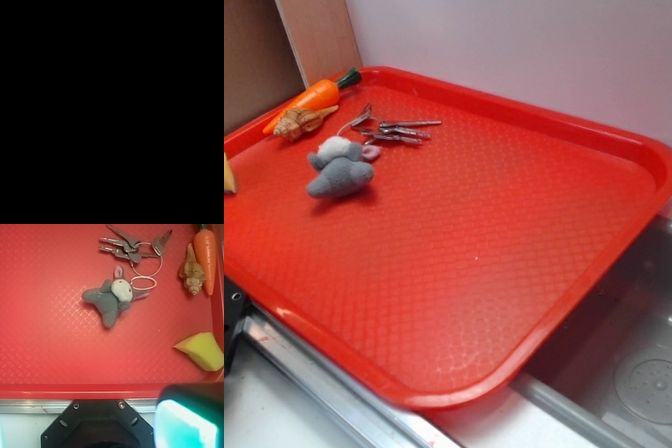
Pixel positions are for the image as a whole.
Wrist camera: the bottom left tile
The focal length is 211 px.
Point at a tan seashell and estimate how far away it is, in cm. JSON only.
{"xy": [192, 269], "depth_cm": 28.3}
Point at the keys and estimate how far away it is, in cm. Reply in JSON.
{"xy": [132, 244], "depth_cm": 30.6}
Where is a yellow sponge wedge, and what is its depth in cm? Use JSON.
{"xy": [202, 349], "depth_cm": 26.7}
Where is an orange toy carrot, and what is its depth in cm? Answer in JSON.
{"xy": [205, 248], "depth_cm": 28.9}
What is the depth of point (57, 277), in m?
0.307
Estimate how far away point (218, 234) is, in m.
0.294
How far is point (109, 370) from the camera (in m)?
0.296
